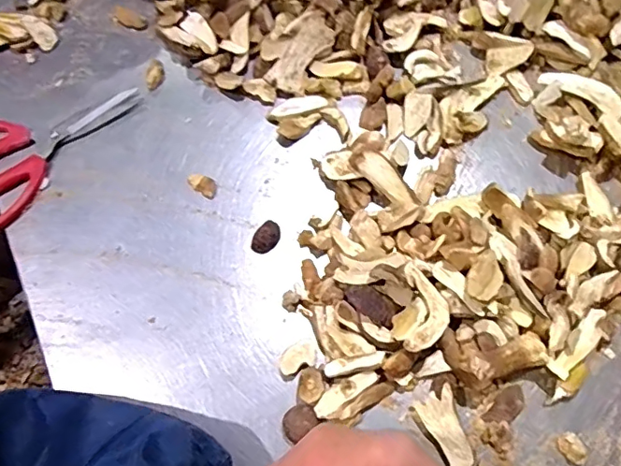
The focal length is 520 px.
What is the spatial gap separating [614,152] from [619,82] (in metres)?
0.070

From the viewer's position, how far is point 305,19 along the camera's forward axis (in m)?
0.454

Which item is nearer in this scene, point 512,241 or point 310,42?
point 512,241

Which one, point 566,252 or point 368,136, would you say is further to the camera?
point 368,136

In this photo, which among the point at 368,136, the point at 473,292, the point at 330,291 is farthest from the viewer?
the point at 368,136

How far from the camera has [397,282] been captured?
34.9 centimetres

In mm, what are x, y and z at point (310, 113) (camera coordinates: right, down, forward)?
(0, -101, 438)

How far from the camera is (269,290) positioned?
15.30 inches

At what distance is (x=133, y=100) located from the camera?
0.450m

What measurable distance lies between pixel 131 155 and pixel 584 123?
36.4 centimetres

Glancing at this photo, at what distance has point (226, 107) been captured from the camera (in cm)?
44.9

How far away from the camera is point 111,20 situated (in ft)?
1.605

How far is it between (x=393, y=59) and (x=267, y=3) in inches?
5.02

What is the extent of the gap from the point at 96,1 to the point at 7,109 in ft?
0.454

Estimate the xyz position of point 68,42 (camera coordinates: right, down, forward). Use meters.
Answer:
(-0.223, -0.176, 0.479)

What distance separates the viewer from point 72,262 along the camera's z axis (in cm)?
39.8

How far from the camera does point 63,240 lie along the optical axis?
0.403 meters

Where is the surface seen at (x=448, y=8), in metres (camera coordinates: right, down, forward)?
(0.129, -0.210, 0.486)

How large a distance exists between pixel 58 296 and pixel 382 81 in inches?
12.16

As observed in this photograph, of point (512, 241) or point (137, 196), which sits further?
point (137, 196)

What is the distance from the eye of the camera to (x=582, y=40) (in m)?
0.438

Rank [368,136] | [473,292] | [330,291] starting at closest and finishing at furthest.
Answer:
1. [473,292]
2. [330,291]
3. [368,136]

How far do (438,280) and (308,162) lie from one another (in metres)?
0.145
